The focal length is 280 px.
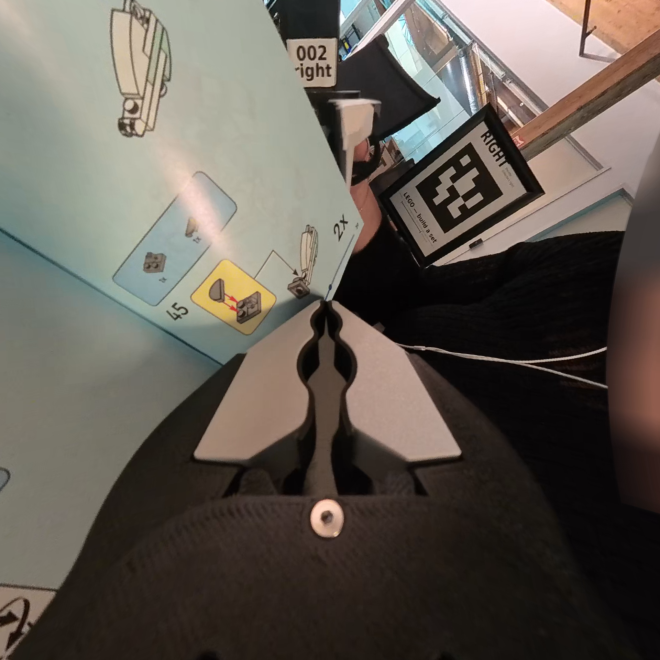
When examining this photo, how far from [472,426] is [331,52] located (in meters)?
0.287

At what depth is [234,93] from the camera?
0.095 metres

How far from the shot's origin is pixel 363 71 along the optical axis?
2.551 feet

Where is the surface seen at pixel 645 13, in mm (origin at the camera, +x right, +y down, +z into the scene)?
(2991, -2998, 2626)

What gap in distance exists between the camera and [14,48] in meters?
0.068

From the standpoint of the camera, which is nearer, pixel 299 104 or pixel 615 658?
pixel 615 658

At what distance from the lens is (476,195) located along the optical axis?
69.0 cm

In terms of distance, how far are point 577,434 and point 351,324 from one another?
0.633 ft

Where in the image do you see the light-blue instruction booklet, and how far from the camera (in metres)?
[143, 185], 0.092 metres

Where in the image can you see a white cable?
(502, 360)

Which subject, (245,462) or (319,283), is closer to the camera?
(245,462)

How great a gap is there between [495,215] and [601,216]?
10.533 ft

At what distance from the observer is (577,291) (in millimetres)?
236

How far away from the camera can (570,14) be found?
306.2 centimetres

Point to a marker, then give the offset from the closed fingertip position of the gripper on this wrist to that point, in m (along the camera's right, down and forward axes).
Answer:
(460, 185), offset (0.330, -0.350, 0.548)

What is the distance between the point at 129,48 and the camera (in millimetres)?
77

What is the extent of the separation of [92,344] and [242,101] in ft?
0.335

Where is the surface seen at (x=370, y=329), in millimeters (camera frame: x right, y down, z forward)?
(16, 0, 109)

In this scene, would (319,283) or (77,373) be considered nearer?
(77,373)

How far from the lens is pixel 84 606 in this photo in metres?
0.042
